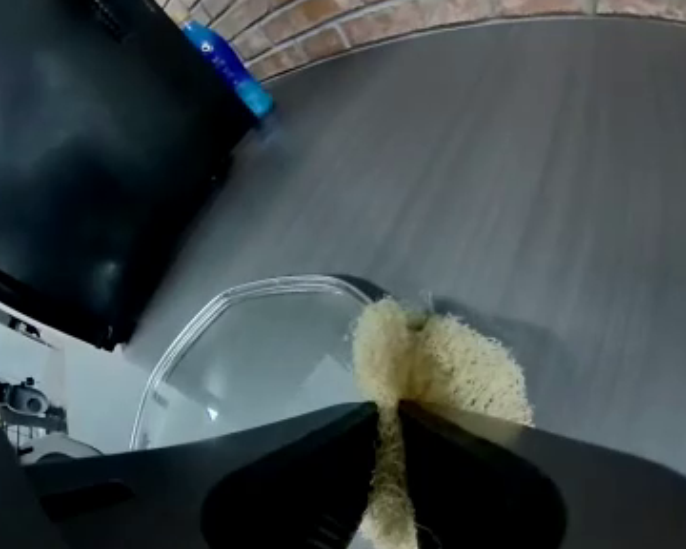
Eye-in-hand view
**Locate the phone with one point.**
I don't see a phone.

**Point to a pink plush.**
I don't see any pink plush in this image.

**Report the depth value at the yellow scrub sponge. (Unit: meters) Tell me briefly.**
0.114 meters, roughly.

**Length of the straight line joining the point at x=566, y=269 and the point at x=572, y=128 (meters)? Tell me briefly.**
Looks like 0.109 meters.

